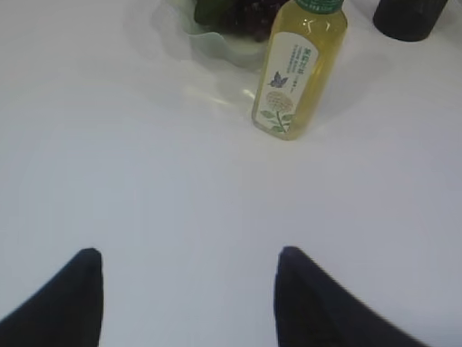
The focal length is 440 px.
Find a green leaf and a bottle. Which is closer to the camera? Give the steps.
Green leaf: pixel (211, 5), depth ≈ 54.2 cm
Bottle: pixel (308, 33), depth ≈ 37.4 cm
Depths: 37.4 < 54.2
Closer to the camera: bottle
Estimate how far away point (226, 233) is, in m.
0.392
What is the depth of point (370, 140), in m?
0.476
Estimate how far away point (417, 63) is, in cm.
56.7
